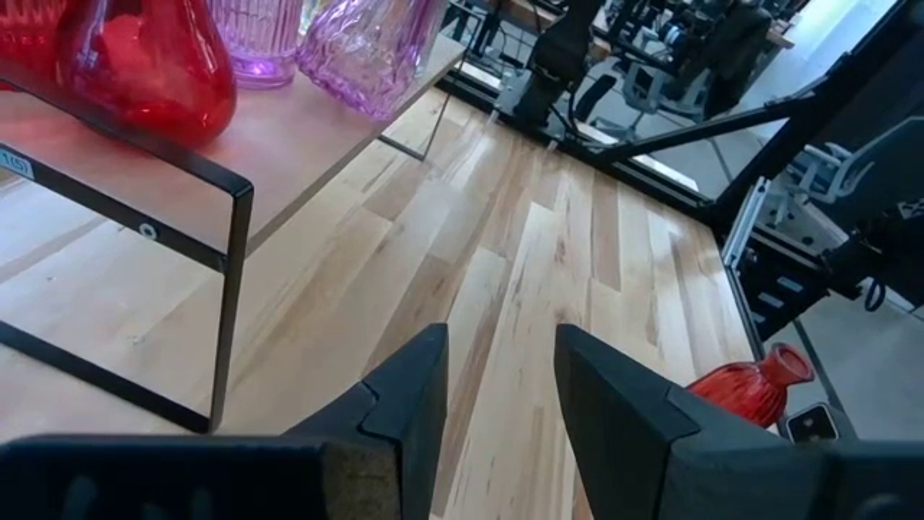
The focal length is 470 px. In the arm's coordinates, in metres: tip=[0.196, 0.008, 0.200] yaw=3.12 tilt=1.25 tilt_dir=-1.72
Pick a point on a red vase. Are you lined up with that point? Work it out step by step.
Red vase: at (742, 387)
Spot straight below the gripper: below the image
Offset right in the image ≈ 0.302 m
Offset up in the image ≈ 0.167 m
Image right, in the arm's axes = (cos(yaw), sin(yaw)) = (cos(3.12), sin(3.12)) = (-1.000, 0.022)
Image up, in the arm's axes = (-sin(yaw), cos(yaw)) = (-0.022, -1.000)
Move = offset right × image right + offset up × image up = 0.302 × (-1.000, 0.022) + 0.167 × (-0.022, -1.000) = (-0.306, -0.160) m
Goal = tip + move = (0.196, 0.008) + (-0.306, -0.160) = (-0.110, -0.152) m
Distance to move = √((-0.306)² + (-0.160)²) = 0.345 m
Lined up (within 0.02 m)? 0.345 ≥ 0.02, so no
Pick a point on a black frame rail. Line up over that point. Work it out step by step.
Black frame rail: at (223, 260)
Spot straight below the gripper: below the image
Offset right in the image ≈ -0.089 m
Offset up in the image ≈ 0.074 m
Image right, in the arm's axes = (cos(yaw), sin(yaw)) = (cos(3.12), sin(3.12)) = (-1.000, 0.022)
Image up, in the arm's axes = (-sin(yaw), cos(yaw)) = (-0.022, -1.000)
Move = offset right × image right + offset up × image up = -0.089 × (-1.000, 0.022) + 0.074 × (-0.022, -1.000) = (0.087, -0.076) m
Goal = tip + move = (0.196, 0.008) + (0.087, -0.076) = (0.283, -0.068) m
Distance to move = √(0.087² + (-0.076)²) = 0.116 m
Lined up to begin with (within 0.02 m)? 0.116 ≥ 0.02, so no
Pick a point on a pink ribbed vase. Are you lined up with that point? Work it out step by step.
Pink ribbed vase: at (367, 44)
Spot straight below the gripper: below the image
Offset right in the image ≈ -0.065 m
Offset up in the image ≈ 0.206 m
Image right, in the arm's axes = (cos(yaw), sin(yaw)) = (cos(3.12), sin(3.12)) = (-1.000, 0.022)
Image up, in the arm's axes = (-sin(yaw), cos(yaw)) = (-0.022, -1.000)
Move = offset right × image right + offset up × image up = -0.065 × (-1.000, 0.022) + 0.206 × (-0.022, -1.000) = (0.060, -0.207) m
Goal = tip + move = (0.196, 0.008) + (0.060, -0.207) = (0.256, -0.199) m
Distance to move = √(0.060² + (-0.207)²) = 0.216 m
Lined up (within 0.02 m)? 0.216 ≥ 0.02, so no
